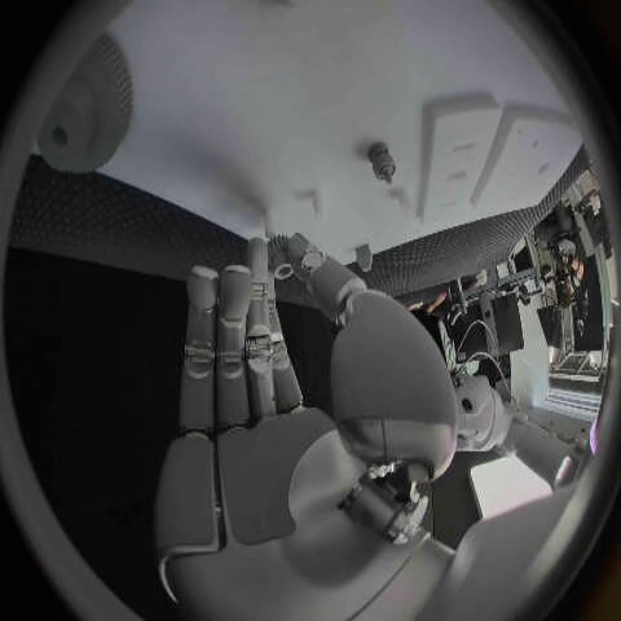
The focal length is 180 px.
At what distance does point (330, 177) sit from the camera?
108mm

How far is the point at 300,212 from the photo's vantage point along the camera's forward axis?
0.138 meters

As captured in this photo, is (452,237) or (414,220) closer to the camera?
(414,220)

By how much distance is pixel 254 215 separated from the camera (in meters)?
0.131

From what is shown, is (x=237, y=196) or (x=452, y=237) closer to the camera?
(x=237, y=196)

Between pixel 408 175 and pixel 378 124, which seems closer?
pixel 378 124

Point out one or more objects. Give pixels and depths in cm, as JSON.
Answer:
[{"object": "small peg", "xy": [382, 158], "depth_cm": 8.2}, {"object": "board", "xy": [324, 117], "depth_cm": 6.8}]

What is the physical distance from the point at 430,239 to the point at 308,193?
0.698ft

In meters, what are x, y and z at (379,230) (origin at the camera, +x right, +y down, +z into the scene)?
(0.083, -0.072, 0.179)

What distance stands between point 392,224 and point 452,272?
39.8 centimetres

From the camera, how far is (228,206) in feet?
0.378

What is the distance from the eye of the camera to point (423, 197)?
0.121 metres

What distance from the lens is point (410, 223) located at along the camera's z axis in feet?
0.547

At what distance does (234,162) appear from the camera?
0.084 metres

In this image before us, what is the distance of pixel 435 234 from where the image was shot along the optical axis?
20.4 centimetres

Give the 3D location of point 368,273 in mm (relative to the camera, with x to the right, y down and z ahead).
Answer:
(121, -57, 325)

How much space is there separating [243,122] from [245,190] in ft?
0.146

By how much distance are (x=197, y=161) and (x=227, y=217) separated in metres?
0.052
